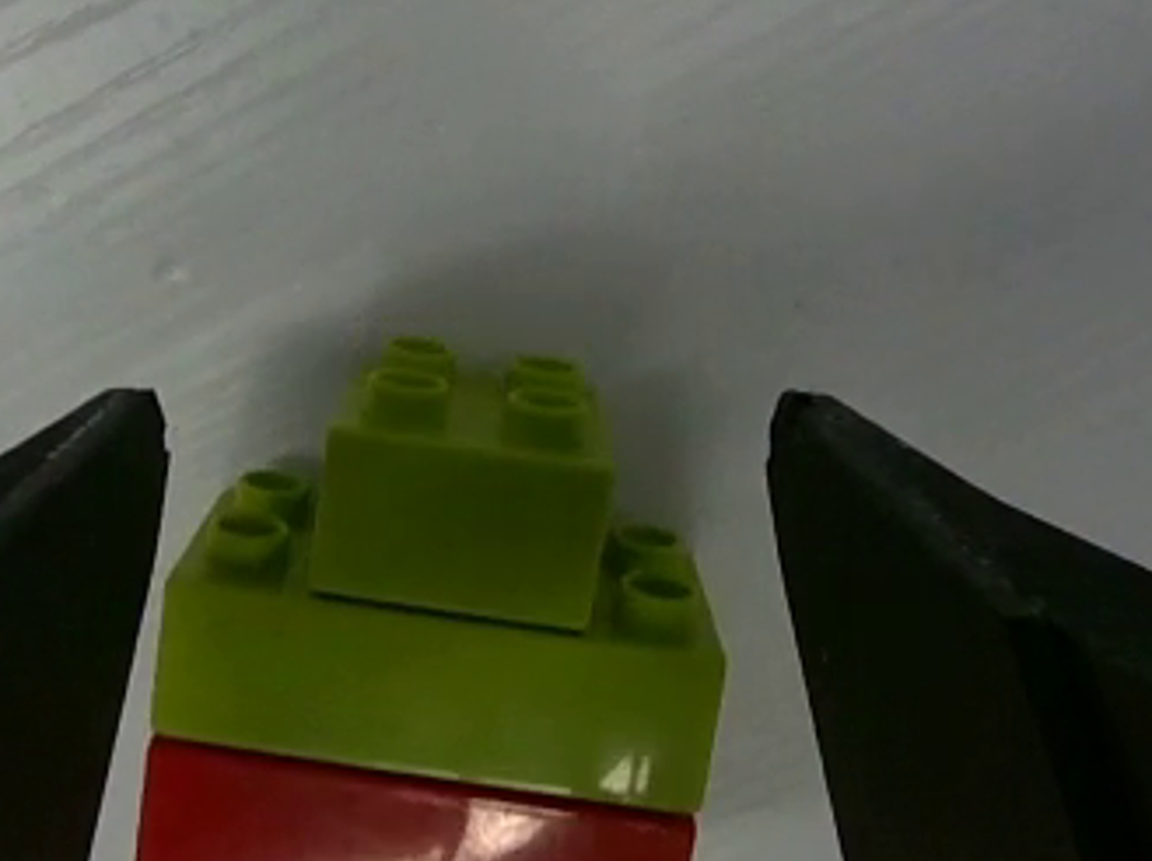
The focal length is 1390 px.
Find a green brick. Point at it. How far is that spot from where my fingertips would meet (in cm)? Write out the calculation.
Where the fingertips would meet: at (461, 425), depth ≈ 14.9 cm
Green brick: at (467, 481), depth ≈ 15.0 cm
Ahead = object depth − fingertip depth = 15.0 − 14.9 = 0.1 cm
Right of the fingertips ≈ 0.1 cm
Down from the fingertips ≈ 0.6 cm
Distance = √(ahead² + right² + down²) = √(0.1² + 0.1² + 0.6²) = 0.6 cm
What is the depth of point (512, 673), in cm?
15.1
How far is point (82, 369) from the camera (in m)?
0.185
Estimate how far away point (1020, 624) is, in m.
0.083
